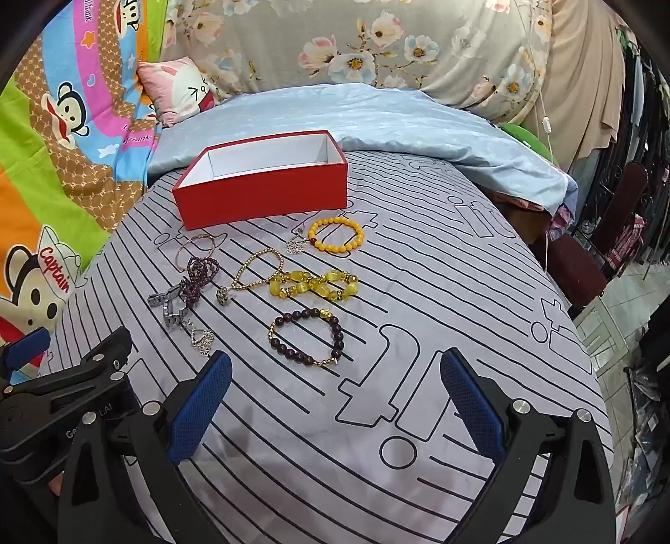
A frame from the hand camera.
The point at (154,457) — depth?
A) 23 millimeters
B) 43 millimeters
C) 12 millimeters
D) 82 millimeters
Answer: B
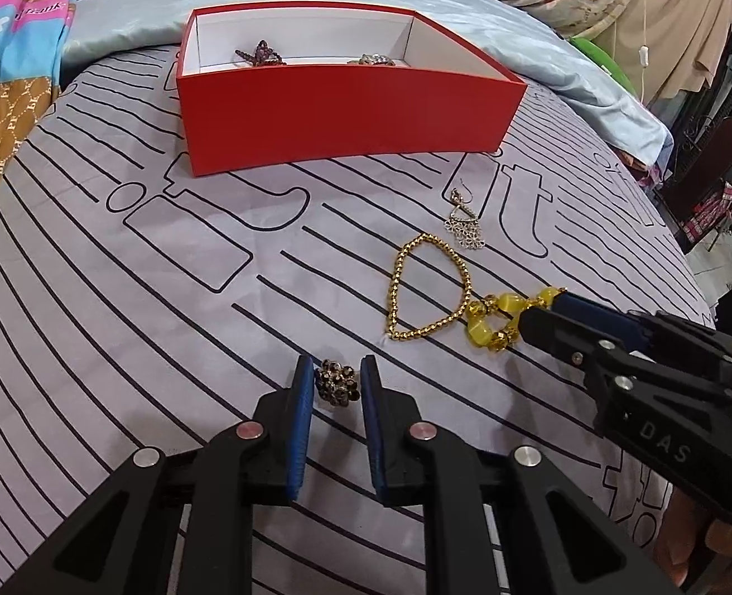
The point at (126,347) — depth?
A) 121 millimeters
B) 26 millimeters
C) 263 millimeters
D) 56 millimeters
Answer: A
